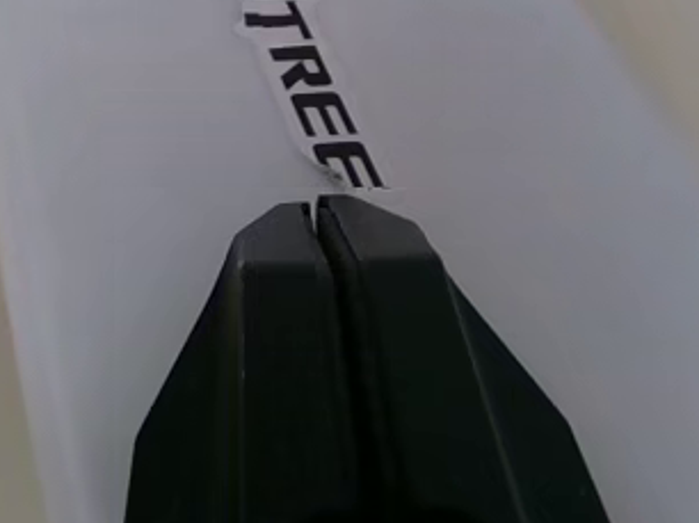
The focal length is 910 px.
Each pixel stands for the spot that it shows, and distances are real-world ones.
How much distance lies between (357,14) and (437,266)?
55 millimetres

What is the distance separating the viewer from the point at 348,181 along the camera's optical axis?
105 mm

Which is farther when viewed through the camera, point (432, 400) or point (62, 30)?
point (62, 30)

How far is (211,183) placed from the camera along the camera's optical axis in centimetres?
10.3

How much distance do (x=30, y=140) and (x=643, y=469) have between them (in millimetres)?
75

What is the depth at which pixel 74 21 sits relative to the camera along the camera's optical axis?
11.3cm

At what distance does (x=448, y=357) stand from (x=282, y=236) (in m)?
0.02

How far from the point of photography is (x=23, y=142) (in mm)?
104

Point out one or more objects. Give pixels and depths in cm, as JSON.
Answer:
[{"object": "lettering", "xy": [295, 76], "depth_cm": 11.2}]

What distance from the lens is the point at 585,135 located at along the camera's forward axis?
11.4cm

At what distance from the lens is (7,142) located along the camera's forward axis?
10.5 cm

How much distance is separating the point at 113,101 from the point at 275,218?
3.2 cm

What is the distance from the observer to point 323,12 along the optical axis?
0.12 meters

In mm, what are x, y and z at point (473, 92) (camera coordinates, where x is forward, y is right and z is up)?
(114, 16, 21)

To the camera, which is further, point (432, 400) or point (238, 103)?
point (238, 103)

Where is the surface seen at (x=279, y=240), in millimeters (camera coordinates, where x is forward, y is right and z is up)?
(82, -6, 2)

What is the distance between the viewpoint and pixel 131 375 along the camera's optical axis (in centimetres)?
9.0
